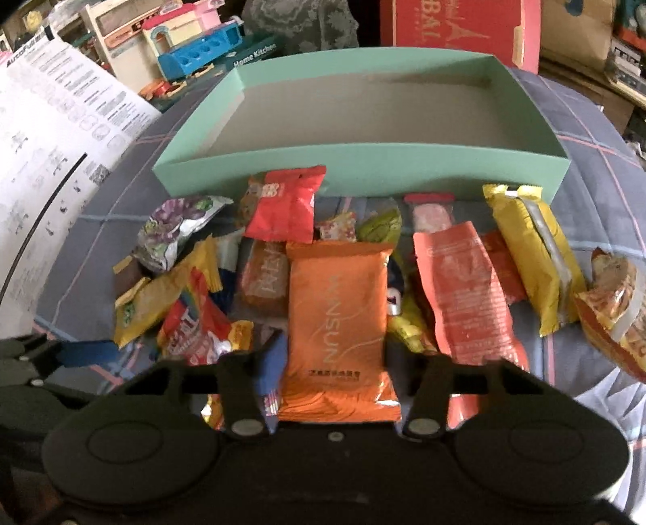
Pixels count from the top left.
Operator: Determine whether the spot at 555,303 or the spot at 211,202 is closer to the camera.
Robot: The spot at 555,303
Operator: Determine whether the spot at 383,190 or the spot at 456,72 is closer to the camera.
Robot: The spot at 383,190
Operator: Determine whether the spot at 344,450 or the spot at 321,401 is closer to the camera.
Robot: The spot at 344,450
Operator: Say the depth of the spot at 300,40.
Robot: 83.7 cm
